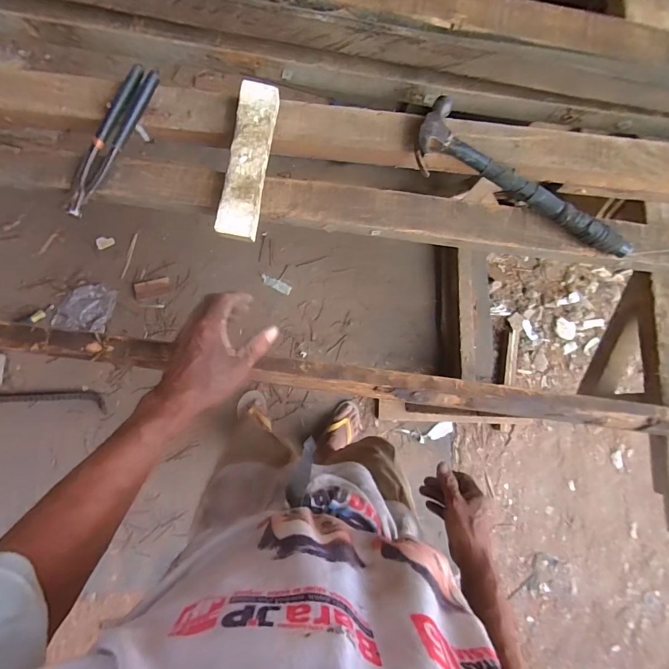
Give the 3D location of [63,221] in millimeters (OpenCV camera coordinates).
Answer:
(-856, -357, 1193)

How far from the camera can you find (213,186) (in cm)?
50.7

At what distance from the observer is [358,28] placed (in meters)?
0.483

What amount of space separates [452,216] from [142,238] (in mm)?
1079

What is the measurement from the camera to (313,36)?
498mm

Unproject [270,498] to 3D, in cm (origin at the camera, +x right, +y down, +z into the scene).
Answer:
(-7.6, 19.5, 44.9)

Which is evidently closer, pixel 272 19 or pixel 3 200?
pixel 272 19

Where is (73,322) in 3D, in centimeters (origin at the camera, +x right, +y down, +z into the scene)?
(-83.1, -3.8, 120.4)

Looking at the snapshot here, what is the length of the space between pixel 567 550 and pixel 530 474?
263mm

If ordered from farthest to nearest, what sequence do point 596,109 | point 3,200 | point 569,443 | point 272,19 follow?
point 569,443, point 3,200, point 596,109, point 272,19

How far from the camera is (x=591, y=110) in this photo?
561mm

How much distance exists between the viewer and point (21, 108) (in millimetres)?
497

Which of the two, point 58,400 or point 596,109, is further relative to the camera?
point 58,400

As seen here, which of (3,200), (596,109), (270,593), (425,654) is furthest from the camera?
(3,200)

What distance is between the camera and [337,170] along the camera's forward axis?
133.8cm

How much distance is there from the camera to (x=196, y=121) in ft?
1.658

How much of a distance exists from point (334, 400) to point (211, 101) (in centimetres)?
95.8

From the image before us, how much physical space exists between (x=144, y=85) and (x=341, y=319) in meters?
0.922

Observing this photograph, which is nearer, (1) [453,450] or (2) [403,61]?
(2) [403,61]

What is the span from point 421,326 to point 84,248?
114.2cm

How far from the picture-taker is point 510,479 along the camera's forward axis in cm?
135.5

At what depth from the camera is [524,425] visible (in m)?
1.387

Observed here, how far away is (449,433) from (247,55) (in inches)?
47.46
